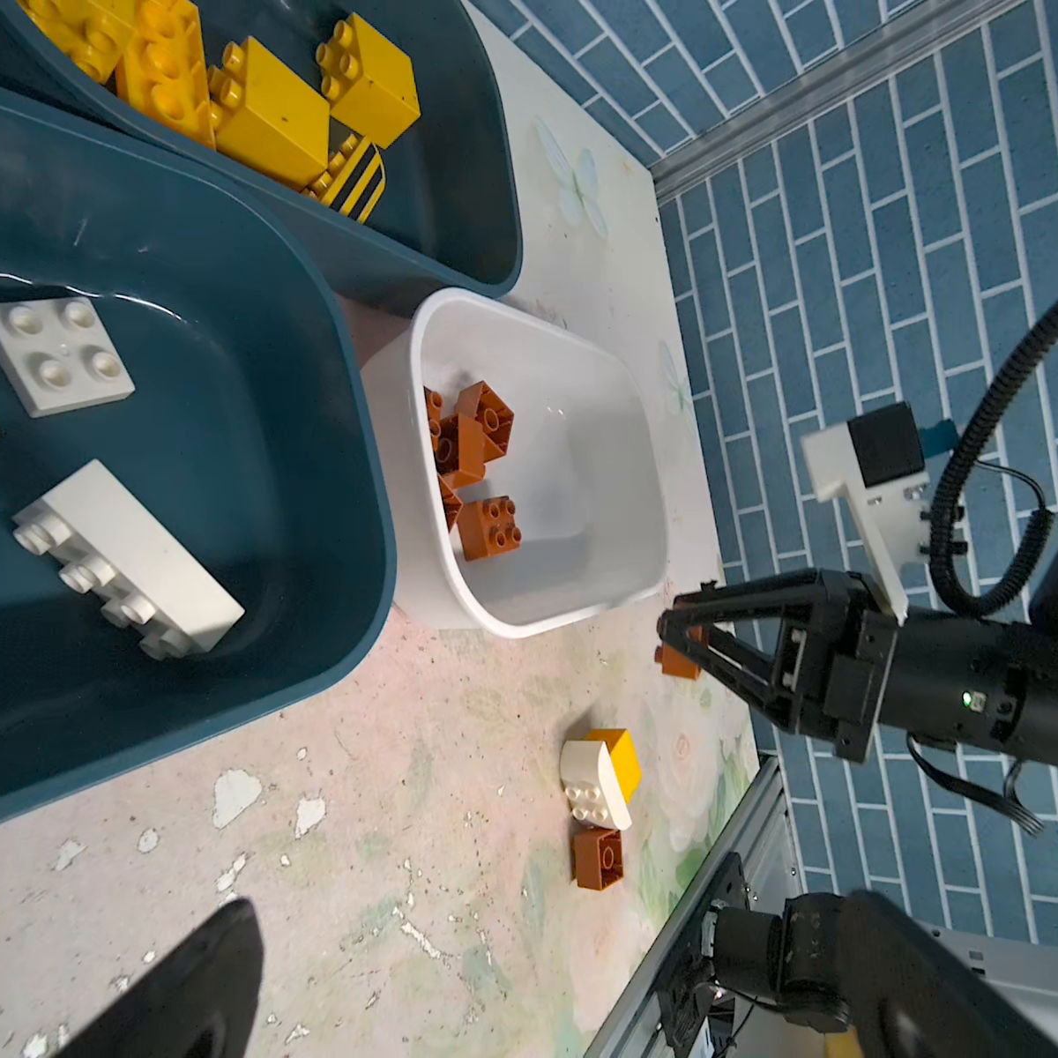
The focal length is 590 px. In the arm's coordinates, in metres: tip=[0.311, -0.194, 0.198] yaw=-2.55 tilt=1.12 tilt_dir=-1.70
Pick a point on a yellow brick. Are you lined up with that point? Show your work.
Yellow brick: pixel (368, 85)
Where the gripper would land, going straight down: (88, 837)
Offset right in the image ≈ 0.050 m
Offset up in the image ≈ 0.336 m
Image right, in the arm's axes = (cos(yaw), sin(yaw)) = (cos(-2.55), sin(-2.55)) = (-0.830, -0.558)
Image up, in the arm's axes = (-sin(yaw), cos(yaw)) = (0.558, -0.830)
Move = offset right * image right + offset up * image up = 0.050 * (-0.830, -0.558) + 0.336 * (0.558, -0.830) = (0.146, -0.307) m
New position = tip + move = (0.311, -0.194) + (0.146, -0.307) = (0.457, -0.501) m
Distance to move = sqrt(0.146^2 + (-0.307)^2) = 0.340 m
Lined up (within 0.02 m)? 0.340 >= 0.02, so no
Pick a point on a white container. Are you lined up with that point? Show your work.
White container: pixel (580, 475)
Where the gripper would land, going straight down: (88, 837)
Offset right in the image ≈ 0.281 m
Offset up in the image ≈ 0.221 m
Image right, in the arm's axes = (cos(yaw), sin(yaw)) = (cos(-2.55), sin(-2.55)) = (-0.830, -0.558)
Image up, in the arm's axes = (-sin(yaw), cos(yaw)) = (0.558, -0.830)
Move = offset right * image right + offset up * image up = 0.281 * (-0.830, -0.558) + 0.221 * (0.558, -0.830) = (-0.110, -0.340) m
New position = tip + move = (0.311, -0.194) + (-0.110, -0.340) = (0.201, -0.534) m
Distance to move = sqrt((-0.110)^2 + (-0.340)^2) = 0.357 m
Lined up (within 0.02 m)? 0.357 >= 0.02, so no
